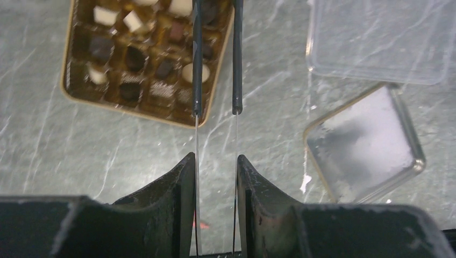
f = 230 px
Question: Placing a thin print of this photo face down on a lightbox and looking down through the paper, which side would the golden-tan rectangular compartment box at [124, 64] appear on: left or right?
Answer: right

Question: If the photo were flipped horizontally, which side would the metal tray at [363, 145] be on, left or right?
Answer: left

